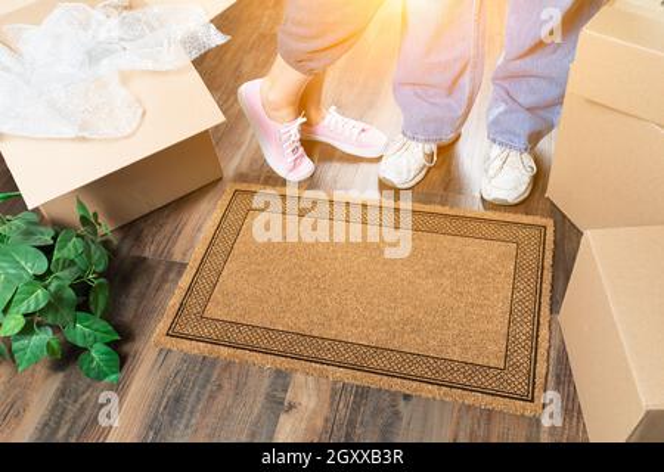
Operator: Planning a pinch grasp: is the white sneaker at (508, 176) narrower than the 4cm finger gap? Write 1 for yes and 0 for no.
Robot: 0
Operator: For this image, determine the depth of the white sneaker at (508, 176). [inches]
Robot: 80.7
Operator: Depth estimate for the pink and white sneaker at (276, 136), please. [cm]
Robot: 213.1
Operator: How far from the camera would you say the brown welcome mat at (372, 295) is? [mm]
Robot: 1942
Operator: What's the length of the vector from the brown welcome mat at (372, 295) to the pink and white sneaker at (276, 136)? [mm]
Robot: 445
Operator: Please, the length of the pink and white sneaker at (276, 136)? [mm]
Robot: 253
